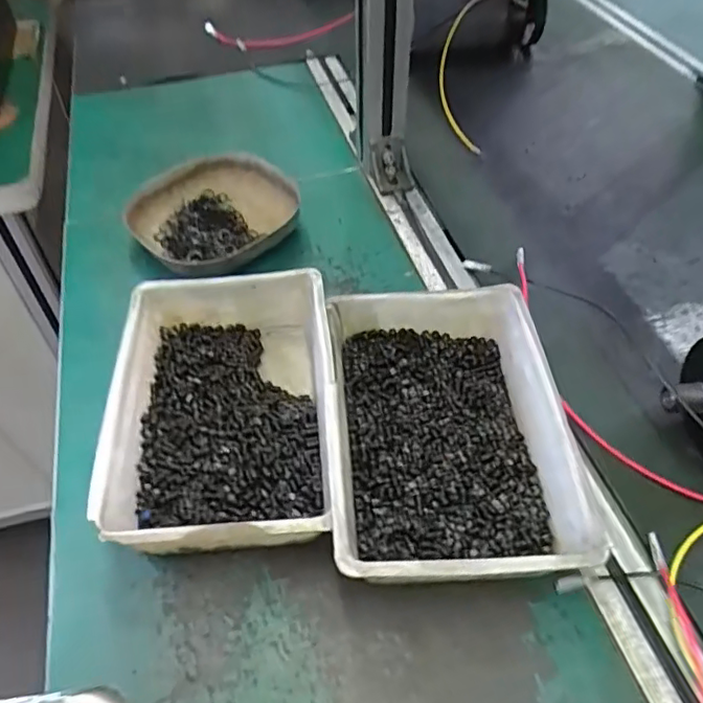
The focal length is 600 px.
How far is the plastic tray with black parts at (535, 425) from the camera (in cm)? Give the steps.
Edge pixels: (467, 290), (467, 580)
True size ≈ 18.4 cm
Size in the image = 580 - 290 = 290 px
Distance from the camera = focal length * true size / size in the image = 600 * 18.4 / 290 = 38.1 cm
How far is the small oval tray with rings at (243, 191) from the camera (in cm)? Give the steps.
Edge pixels: (124, 215), (298, 215)
True size ≈ 16.2 cm
Size in the image = 298 - 124 = 174 px
Distance from the camera = focal length * true size / size in the image = 600 * 16.2 / 174 = 55.9 cm
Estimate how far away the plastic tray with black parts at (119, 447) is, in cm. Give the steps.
Edge pixels: (209, 278), (209, 550)
True size ≈ 18.2 cm
Size in the image = 550 - 278 = 272 px
Distance from the camera = focal length * true size / size in the image = 600 * 18.2 / 272 = 40.1 cm
